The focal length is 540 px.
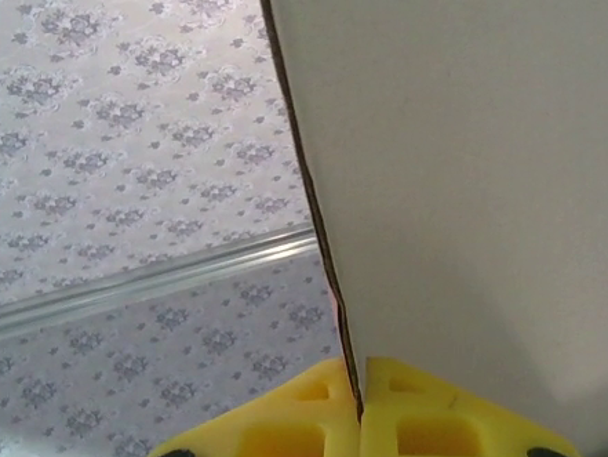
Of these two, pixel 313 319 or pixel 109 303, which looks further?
pixel 109 303

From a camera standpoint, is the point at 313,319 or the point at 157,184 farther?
the point at 313,319

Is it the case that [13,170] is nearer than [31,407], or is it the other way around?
[13,170]

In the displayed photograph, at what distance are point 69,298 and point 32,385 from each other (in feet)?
0.421

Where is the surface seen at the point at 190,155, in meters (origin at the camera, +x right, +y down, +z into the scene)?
(-0.142, -0.094, 0.695)

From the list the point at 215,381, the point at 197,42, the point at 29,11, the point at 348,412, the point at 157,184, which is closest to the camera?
the point at 348,412

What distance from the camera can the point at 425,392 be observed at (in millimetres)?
80

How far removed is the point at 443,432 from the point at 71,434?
2.676 feet

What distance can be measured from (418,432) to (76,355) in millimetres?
855

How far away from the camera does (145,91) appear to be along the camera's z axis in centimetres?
60.2

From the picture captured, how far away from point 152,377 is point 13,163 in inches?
13.62

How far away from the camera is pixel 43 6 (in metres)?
0.502

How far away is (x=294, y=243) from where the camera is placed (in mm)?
868

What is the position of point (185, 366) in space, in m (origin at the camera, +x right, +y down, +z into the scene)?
(-0.167, 0.195, 0.803)

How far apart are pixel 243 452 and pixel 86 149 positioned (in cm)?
64.2

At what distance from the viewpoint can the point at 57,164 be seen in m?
0.662

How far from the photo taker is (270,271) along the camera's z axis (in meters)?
0.866

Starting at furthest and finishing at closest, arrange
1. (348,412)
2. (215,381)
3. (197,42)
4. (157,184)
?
(215,381)
(157,184)
(197,42)
(348,412)

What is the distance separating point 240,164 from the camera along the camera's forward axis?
28.62 inches

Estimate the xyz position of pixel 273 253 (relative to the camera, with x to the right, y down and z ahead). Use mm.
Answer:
(-46, 38, 869)

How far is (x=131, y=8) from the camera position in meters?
0.520

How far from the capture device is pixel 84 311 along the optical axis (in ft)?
2.850

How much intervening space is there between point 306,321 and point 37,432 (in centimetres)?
39.1
